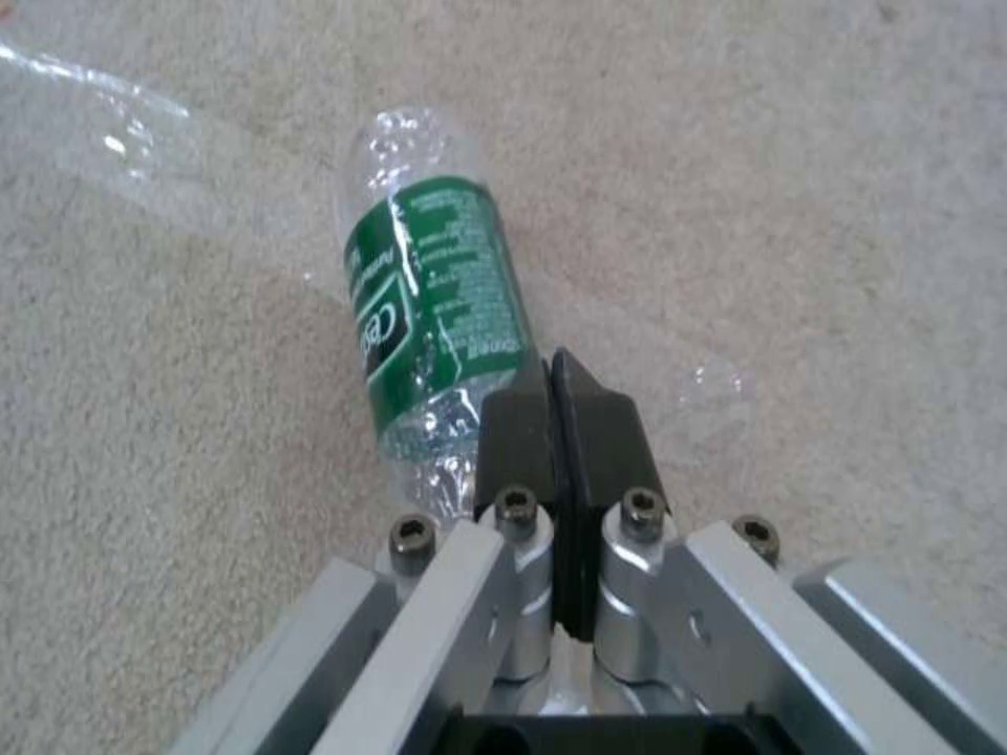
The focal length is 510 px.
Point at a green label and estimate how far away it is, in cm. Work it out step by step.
Location: (438, 310)
Endpoints: (357, 319), (513, 277)
Span in the image = √((513 − 357)² + (319 − 277)²) = 162 px
Physical span ≈ 5.5 cm
Depth = focal length × physical span / span in the image = 510 × 5.5 / 162 = 17.3 cm
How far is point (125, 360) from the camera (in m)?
0.205
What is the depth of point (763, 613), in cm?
7.0
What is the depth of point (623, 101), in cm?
27.1
